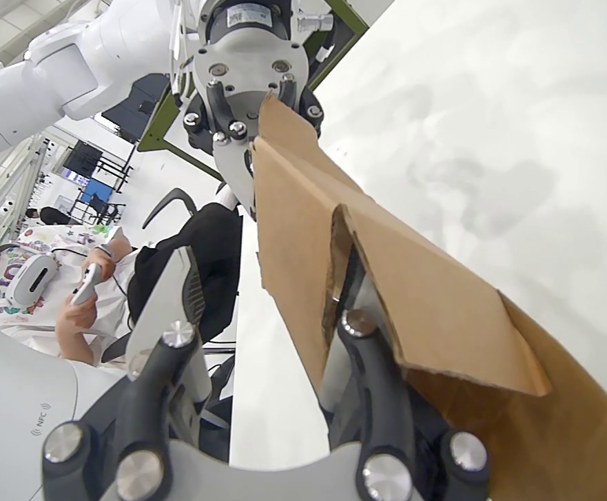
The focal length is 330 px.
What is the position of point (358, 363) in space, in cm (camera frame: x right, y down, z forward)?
(1.3, 2.7, 7.9)

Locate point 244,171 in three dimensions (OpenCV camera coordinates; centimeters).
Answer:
(-3.4, -4.5, 18.2)

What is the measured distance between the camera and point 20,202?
4704mm

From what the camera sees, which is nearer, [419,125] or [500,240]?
[500,240]

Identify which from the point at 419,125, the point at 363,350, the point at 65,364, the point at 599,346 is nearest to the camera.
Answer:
the point at 363,350

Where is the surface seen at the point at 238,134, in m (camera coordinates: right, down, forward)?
(-0.037, -0.066, 0.182)

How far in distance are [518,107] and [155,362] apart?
1.077 ft

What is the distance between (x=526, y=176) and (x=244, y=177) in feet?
0.70

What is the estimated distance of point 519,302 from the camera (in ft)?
0.73

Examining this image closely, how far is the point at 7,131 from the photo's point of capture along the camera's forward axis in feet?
1.25

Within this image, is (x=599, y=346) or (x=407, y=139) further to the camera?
(x=407, y=139)

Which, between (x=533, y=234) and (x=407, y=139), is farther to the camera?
(x=407, y=139)

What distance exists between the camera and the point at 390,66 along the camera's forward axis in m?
0.44

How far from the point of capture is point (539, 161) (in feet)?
0.81

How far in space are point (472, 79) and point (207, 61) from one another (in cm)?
26.4

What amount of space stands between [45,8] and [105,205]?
359.5 cm

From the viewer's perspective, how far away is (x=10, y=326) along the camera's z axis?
0.78m

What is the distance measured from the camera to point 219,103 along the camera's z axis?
18.3 cm

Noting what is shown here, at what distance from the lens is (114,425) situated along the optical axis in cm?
6.8

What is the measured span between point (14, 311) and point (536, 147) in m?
1.12

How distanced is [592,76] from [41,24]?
24.507 feet

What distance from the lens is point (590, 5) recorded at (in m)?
0.25

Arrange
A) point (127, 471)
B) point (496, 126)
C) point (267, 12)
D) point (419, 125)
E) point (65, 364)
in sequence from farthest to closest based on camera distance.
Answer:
point (65, 364), point (419, 125), point (496, 126), point (267, 12), point (127, 471)
